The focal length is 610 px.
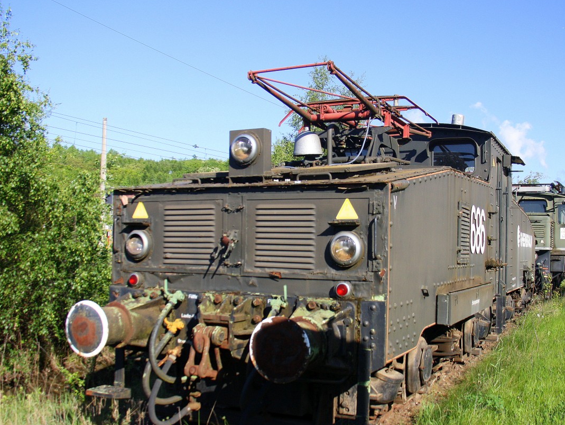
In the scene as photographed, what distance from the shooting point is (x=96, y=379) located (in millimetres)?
7615

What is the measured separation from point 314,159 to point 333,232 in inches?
72.1

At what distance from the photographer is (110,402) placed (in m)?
6.66

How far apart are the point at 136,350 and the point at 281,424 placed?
1.39 meters

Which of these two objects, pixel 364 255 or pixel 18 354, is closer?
pixel 364 255

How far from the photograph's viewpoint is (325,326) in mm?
4235

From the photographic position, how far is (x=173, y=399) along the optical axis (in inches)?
191

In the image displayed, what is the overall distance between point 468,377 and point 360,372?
319 cm

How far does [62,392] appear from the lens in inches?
284

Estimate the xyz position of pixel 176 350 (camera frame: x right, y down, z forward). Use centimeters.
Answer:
(-82, 107, 472)

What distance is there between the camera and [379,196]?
14.8 ft

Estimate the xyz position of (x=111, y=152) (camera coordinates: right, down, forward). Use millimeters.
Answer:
(-2825, -997, 10151)

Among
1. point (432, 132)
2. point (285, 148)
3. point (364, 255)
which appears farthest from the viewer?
point (285, 148)

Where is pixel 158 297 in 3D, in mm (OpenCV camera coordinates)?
(-1055, 723, 5189)

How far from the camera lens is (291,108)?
20.7 feet

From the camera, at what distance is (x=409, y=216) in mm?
4933

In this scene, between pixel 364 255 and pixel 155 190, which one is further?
pixel 155 190

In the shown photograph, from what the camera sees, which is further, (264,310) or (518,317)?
(518,317)

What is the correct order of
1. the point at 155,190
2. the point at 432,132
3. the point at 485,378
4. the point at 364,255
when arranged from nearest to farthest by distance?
the point at 364,255
the point at 155,190
the point at 485,378
the point at 432,132

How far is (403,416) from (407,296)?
1.53 metres

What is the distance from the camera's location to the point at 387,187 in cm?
451

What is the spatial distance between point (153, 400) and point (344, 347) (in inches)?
58.3

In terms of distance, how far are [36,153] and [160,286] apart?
2.89 m
